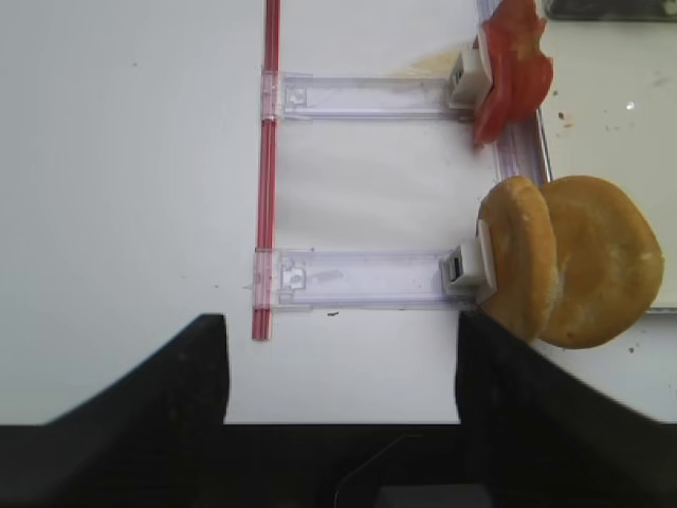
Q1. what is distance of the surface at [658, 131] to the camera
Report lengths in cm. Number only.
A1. 37.2

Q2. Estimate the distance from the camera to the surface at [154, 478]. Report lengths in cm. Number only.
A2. 7.7

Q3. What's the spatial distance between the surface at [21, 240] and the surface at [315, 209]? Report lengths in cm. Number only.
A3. 18.8

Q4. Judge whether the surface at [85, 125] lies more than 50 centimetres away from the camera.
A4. no

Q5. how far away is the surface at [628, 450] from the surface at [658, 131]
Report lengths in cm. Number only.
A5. 37.6

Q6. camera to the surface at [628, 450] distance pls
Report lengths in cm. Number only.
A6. 6.4

